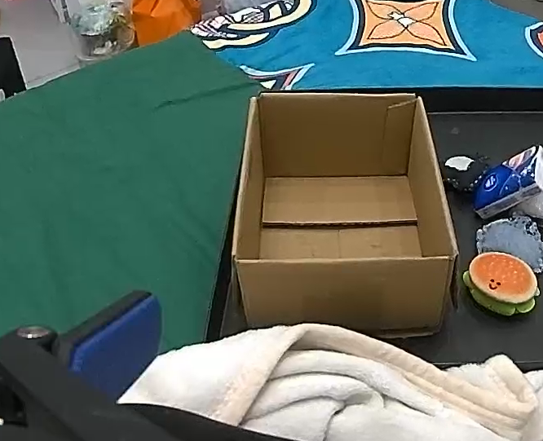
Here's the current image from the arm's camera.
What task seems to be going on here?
Possibly handling a white blanket near a box
For this image, determine the depth of the empty cardboard box at column 344, row 208.
55.1 centimetres
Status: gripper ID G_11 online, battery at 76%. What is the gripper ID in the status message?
The gripper ID is G_11.
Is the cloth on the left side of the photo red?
No, the cloth on the left is green.
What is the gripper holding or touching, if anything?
Possibly the white blanket
So is the burger plush at column 503, row 279 further from the camera than 80 centimetres, would you say? Write 1 for yes and 0 for no.
0
